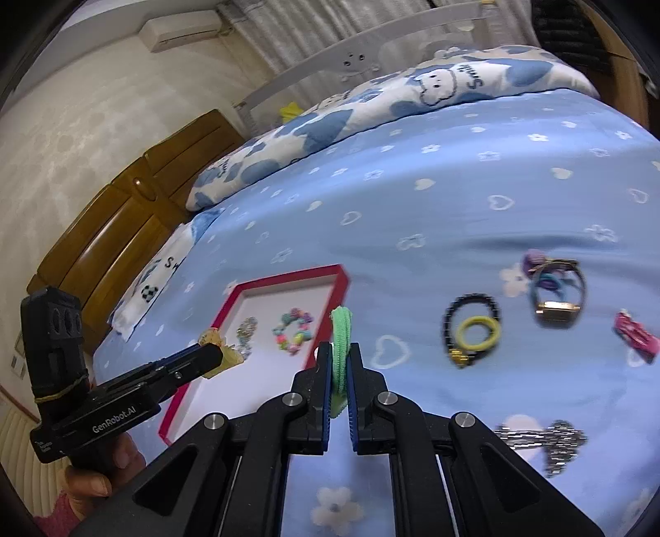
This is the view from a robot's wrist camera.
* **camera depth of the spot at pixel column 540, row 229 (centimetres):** 22
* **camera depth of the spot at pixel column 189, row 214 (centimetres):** 128
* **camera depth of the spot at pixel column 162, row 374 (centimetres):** 13
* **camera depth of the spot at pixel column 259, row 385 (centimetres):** 27
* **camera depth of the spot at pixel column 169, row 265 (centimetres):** 85
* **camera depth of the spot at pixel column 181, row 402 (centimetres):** 29
